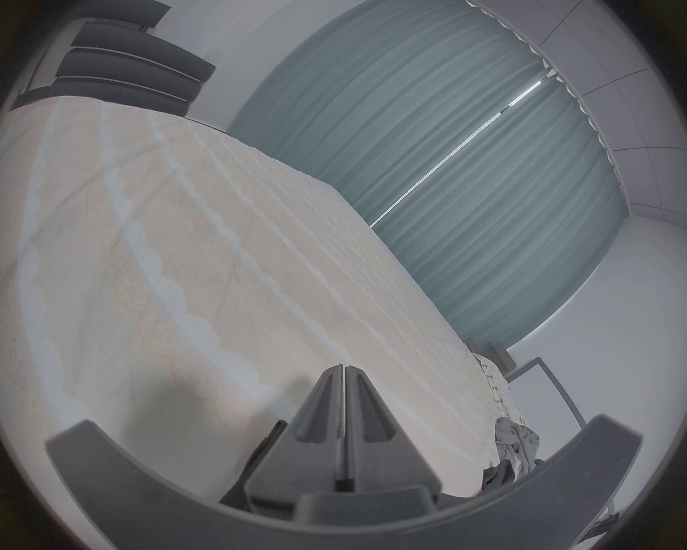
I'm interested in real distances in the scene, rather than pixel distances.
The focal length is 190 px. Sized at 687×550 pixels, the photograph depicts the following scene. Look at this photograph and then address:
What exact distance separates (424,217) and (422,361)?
3.739ft

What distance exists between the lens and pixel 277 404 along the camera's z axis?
9.0 centimetres

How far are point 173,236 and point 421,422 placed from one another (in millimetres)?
311

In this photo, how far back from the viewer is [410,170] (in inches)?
44.63

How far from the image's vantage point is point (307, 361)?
13.1 centimetres

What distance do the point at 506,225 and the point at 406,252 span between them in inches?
31.69

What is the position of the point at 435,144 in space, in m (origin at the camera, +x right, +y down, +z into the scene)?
(0.641, -0.898, 1.033)

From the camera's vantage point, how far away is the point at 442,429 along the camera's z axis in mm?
197

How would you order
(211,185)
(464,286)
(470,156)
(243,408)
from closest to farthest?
(243,408) → (211,185) → (470,156) → (464,286)

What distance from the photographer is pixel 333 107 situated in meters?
1.094

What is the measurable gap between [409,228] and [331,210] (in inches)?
33.47

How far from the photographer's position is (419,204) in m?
1.187

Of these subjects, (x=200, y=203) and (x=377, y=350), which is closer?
(x=200, y=203)

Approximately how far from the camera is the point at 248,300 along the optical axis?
0.415 ft

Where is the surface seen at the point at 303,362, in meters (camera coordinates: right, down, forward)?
(-0.029, 0.065, 0.128)

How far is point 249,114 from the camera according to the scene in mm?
1251

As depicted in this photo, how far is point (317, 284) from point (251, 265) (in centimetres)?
8.3

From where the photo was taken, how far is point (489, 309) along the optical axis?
1.294 meters

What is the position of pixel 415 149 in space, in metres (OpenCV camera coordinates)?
(0.500, -0.866, 1.079)

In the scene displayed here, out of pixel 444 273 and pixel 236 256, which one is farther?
pixel 444 273

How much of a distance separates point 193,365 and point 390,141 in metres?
1.476

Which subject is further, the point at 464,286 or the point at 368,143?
the point at 464,286

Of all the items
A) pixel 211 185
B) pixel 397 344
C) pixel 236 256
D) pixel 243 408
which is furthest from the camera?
pixel 397 344
